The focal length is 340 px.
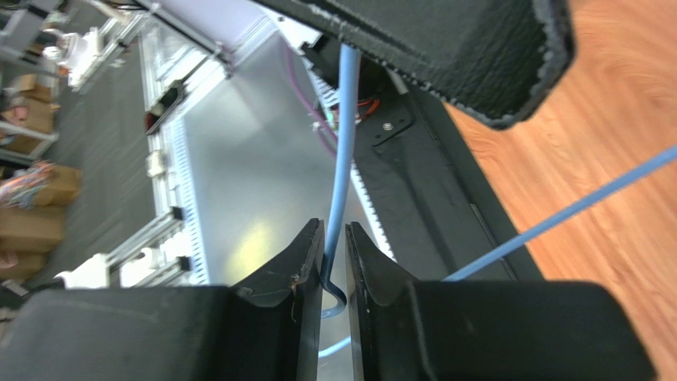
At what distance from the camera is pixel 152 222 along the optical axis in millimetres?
719

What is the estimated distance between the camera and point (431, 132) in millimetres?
461

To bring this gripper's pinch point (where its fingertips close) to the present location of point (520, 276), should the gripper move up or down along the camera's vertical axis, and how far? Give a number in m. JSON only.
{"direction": "down", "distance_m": 0.078}

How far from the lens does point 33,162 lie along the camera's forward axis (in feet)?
11.808

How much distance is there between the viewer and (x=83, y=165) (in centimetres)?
310.1

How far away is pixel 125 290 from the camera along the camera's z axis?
0.115ft

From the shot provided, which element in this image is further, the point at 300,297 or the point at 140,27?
the point at 140,27

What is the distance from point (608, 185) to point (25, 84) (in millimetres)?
4813

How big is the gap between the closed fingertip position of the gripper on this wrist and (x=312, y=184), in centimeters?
40.2

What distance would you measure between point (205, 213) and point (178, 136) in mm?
226

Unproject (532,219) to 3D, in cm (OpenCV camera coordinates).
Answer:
(21.9, 3.4, 37.4)

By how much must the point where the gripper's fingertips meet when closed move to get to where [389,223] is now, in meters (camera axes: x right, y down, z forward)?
(0.075, 0.029, 0.311)

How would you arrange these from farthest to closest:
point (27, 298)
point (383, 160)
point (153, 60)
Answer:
point (153, 60), point (27, 298), point (383, 160)

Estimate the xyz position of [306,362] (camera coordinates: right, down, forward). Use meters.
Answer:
(-0.007, 0.044, 0.087)

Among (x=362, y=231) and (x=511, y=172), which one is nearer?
(x=362, y=231)

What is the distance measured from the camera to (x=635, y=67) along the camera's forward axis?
0.355 metres

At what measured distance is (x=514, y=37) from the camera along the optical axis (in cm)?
4.2

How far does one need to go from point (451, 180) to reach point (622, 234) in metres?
0.176

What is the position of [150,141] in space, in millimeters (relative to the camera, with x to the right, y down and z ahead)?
(-462, -120, 853)

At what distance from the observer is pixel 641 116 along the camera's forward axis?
34.3 cm

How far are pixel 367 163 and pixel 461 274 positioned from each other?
19.9cm

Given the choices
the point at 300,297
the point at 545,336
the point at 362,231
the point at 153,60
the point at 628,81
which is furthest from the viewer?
the point at 153,60

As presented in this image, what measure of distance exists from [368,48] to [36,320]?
0.052 metres

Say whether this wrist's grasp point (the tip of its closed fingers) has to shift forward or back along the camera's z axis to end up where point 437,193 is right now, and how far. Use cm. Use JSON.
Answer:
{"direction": "forward", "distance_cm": 28.7}

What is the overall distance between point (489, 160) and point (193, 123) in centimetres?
63.1

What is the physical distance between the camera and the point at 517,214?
1.258ft

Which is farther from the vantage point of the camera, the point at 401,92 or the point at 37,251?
the point at 37,251
